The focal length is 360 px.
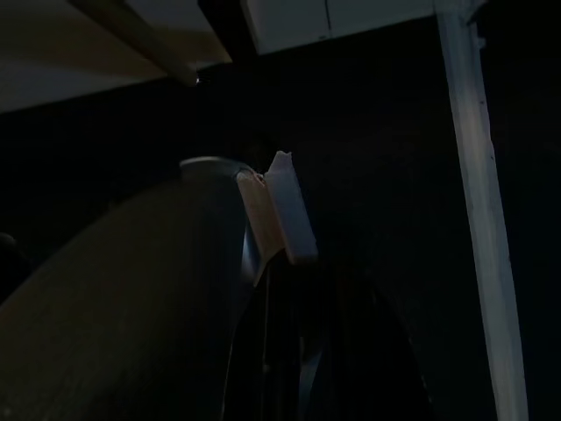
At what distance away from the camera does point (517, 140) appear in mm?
560

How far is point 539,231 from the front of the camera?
0.569 meters

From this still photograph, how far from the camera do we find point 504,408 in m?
0.611

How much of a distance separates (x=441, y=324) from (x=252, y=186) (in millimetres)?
621

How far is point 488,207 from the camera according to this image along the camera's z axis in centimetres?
57.0

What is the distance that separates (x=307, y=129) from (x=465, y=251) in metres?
0.328

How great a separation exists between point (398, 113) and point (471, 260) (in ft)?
0.884

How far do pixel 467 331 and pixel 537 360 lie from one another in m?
0.119

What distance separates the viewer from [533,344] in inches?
23.09

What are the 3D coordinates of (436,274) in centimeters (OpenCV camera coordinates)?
(26.4, 11.9, 59.5)

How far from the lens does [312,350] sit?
8.3 cm

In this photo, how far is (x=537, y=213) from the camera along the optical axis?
0.567 m

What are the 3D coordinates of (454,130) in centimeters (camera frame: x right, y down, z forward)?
(27.7, -11.8, 56.3)

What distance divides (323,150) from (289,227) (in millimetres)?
494

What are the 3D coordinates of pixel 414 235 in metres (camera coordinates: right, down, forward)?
(0.220, 0.051, 0.582)

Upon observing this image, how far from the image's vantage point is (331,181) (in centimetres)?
57.6

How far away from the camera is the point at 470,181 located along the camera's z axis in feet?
1.866

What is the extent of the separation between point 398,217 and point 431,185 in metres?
0.074
